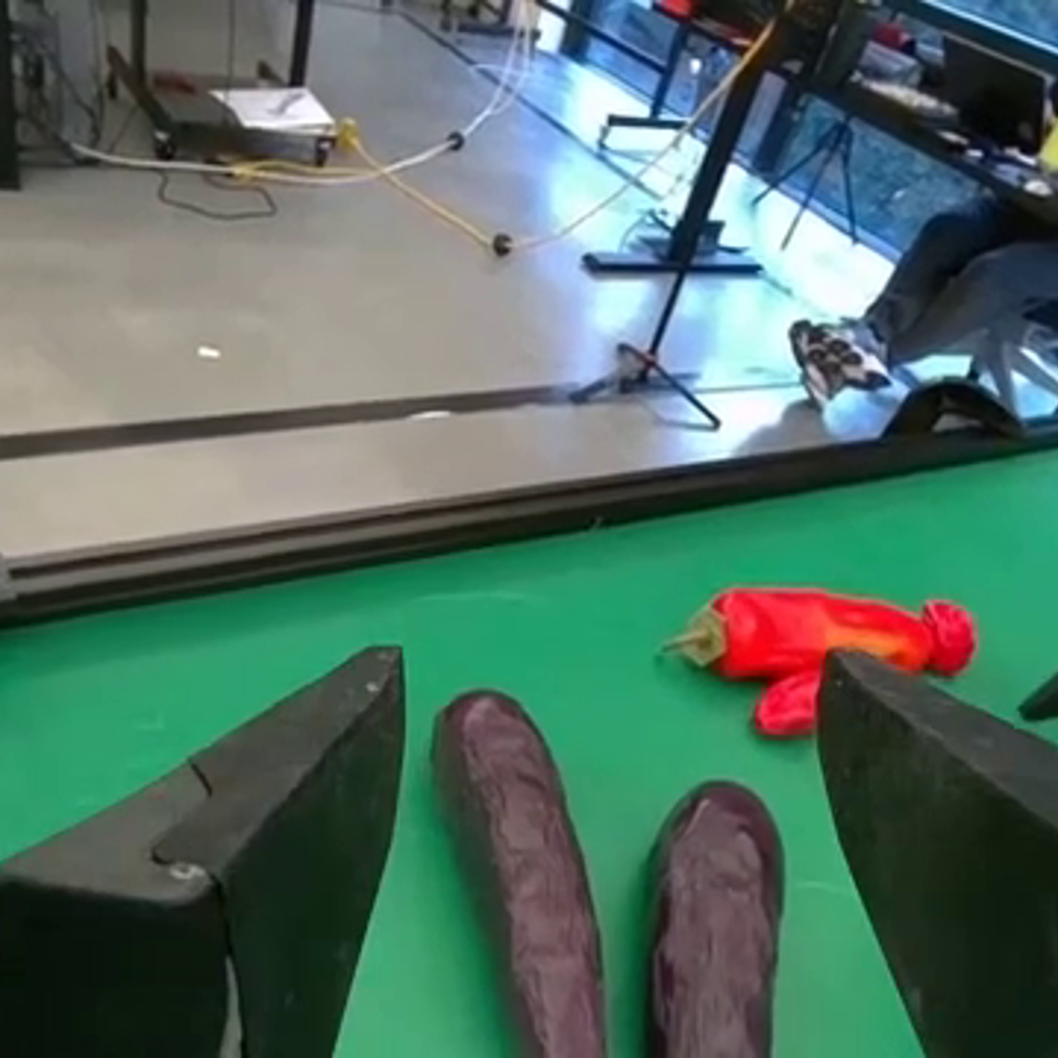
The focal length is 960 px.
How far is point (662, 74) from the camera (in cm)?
344.9
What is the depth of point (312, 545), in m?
0.398
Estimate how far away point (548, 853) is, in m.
0.285
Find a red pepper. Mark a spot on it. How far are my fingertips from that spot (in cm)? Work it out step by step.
Where the fingertips would meet: at (593, 705), depth ≈ 11.0 cm
Red pepper: at (768, 633), depth ≈ 39.9 cm
Ahead = object depth - fingertip depth = 39.9 - 11.0 = 28.9 cm
Right of the fingertips ≈ 10.0 cm
Down from the fingertips ≈ 2.1 cm
Straight-line distance = √(ahead² + right² + down²) = √(28.9² + 10.0² + 2.1²) = 30.7 cm
